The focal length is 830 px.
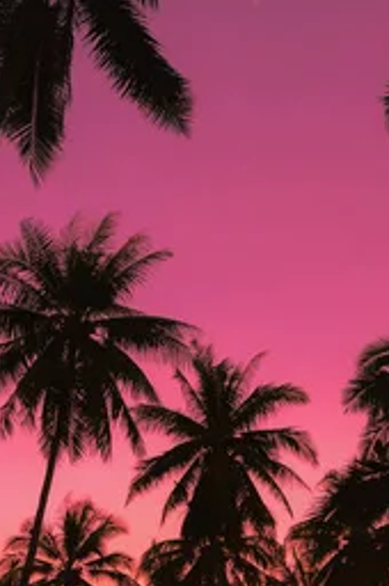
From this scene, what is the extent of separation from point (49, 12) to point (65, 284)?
9.87 metres

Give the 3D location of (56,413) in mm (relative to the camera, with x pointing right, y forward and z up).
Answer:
(-3590, 21745, -3163)

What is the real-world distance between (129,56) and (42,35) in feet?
4.37

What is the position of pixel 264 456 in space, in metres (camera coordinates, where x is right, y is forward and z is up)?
(2.08, 24.45, -4.90)

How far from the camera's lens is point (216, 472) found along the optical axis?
77.4ft

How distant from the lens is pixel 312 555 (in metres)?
21.2

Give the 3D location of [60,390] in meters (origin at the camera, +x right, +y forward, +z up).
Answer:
(-3.39, 21.31, -2.51)

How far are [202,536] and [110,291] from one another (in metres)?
7.54

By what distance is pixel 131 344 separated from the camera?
22.0 meters

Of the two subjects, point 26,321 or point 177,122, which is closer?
point 177,122

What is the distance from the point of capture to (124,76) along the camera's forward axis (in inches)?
536

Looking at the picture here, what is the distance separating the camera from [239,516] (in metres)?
23.7

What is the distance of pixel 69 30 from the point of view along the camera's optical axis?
13763 millimetres

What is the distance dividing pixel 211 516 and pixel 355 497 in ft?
22.4

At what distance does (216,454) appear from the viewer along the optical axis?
79.8ft

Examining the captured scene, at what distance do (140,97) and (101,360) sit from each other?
9.28 m

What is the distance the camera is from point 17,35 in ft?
39.8

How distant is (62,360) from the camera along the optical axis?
71.1ft

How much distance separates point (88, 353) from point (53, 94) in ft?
28.8
